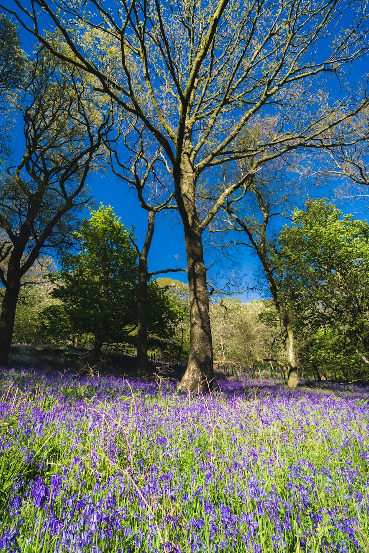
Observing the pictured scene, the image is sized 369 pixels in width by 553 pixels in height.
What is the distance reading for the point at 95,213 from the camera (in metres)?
21.3

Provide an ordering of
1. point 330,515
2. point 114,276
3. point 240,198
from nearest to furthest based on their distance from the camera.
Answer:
point 330,515 < point 240,198 < point 114,276

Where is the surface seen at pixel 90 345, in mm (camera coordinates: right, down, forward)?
(-9087, 6526, 27332)

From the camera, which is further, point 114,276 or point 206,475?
point 114,276

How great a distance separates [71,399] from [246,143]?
11630 millimetres

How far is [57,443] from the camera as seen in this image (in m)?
3.24

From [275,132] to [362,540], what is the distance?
1103 cm

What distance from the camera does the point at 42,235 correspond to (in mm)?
10017

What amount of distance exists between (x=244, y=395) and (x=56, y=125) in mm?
13339

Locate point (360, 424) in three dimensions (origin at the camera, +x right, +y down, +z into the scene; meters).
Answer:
(3.22, 2.66, 4.98)

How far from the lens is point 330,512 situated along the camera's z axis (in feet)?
7.02

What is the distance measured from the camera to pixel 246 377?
73.6 ft

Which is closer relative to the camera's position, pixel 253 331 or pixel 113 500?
pixel 113 500

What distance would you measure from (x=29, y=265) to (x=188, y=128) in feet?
25.4

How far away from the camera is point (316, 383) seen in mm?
16619

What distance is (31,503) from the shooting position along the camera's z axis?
2.03 m

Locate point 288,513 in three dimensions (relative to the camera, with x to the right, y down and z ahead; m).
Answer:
(0.80, 1.78, 2.15)

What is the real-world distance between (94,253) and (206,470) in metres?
18.2

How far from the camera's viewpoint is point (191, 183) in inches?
368

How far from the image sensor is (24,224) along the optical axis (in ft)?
34.2

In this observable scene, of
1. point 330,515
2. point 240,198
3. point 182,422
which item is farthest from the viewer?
point 240,198

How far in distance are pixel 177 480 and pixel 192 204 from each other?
7935mm
